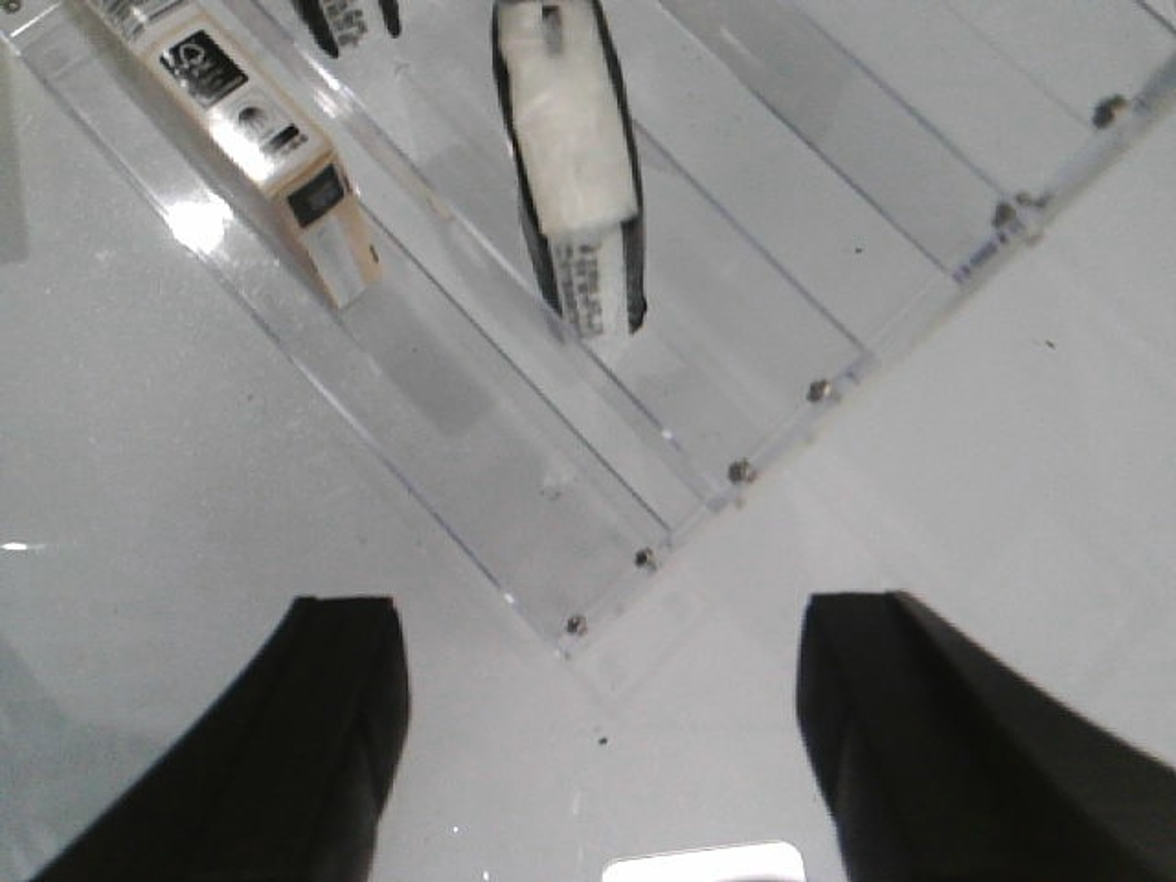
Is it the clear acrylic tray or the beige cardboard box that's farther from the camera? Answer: The clear acrylic tray
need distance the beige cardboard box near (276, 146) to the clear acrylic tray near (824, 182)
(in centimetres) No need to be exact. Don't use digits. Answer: Twenty-one centimetres
